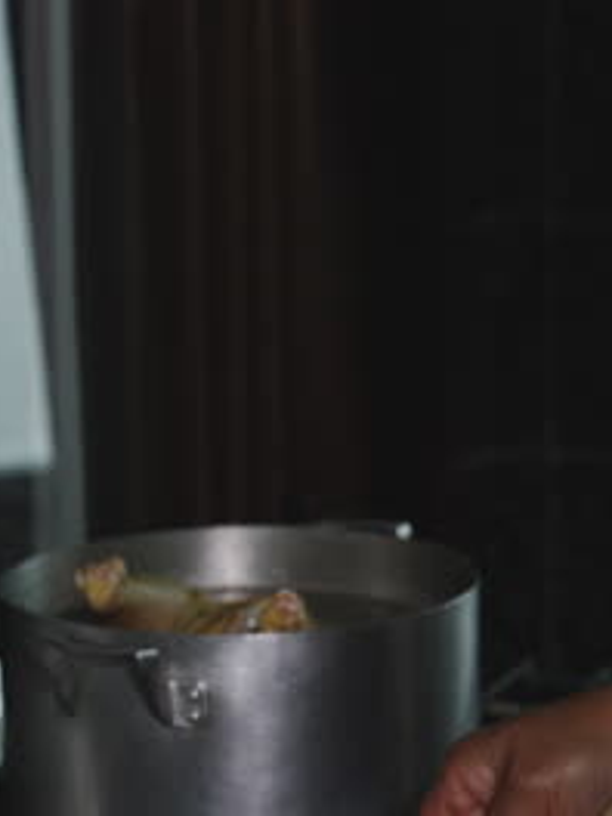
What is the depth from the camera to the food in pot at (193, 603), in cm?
112.0
